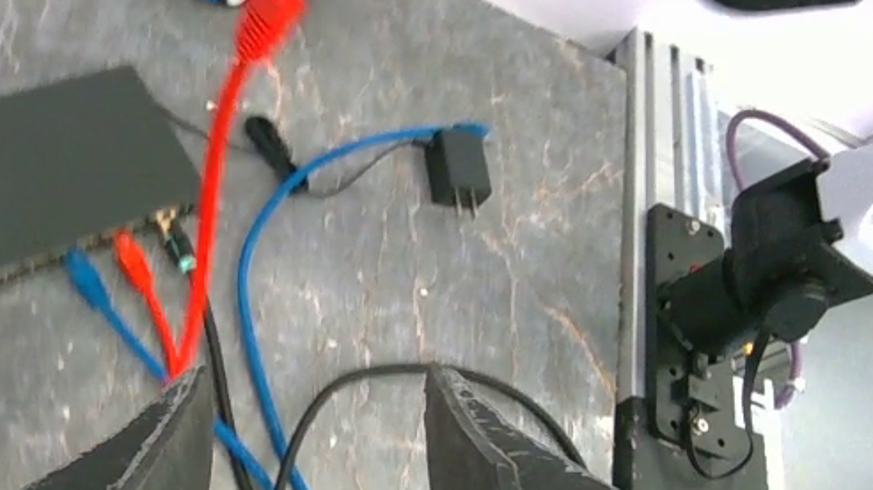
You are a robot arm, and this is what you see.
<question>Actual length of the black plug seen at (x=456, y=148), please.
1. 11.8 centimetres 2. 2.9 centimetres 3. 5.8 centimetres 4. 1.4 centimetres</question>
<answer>3</answer>
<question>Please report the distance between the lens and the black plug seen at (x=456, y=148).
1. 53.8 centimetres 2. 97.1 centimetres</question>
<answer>1</answer>
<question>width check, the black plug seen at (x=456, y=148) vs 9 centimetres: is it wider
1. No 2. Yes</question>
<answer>1</answer>
